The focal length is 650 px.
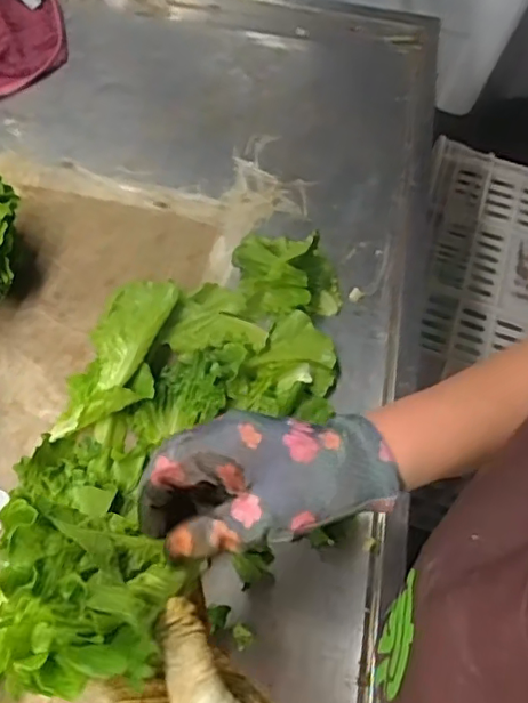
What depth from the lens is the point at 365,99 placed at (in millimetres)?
687

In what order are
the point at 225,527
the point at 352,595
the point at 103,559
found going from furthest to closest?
the point at 352,595
the point at 225,527
the point at 103,559

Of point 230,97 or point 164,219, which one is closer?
point 164,219

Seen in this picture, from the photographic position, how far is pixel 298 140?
2.136ft

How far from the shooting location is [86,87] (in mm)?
646

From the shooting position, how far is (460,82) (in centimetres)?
94.6

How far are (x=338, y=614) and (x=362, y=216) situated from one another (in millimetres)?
351

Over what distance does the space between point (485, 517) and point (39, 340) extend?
1.243 feet

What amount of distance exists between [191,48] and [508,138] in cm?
134.7

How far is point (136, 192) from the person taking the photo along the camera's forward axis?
59.7 cm

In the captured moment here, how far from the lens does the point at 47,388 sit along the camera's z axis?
1.665 ft

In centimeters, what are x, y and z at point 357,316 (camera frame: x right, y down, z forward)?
(7.6, -2.8, 56.5)

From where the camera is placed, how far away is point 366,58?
0.72m

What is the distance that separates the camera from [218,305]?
21.65 inches

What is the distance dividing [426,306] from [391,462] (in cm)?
55.5

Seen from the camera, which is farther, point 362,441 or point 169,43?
point 169,43

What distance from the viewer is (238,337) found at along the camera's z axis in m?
0.52

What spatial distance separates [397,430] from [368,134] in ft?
1.35

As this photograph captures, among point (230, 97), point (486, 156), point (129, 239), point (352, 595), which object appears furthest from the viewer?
point (486, 156)

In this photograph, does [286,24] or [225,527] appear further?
[286,24]

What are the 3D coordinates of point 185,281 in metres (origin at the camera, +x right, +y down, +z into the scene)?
(-0.070, -0.060, 0.565)

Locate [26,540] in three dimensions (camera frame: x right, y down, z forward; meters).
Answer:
(-0.104, 0.083, 0.272)

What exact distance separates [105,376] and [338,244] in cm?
24.8
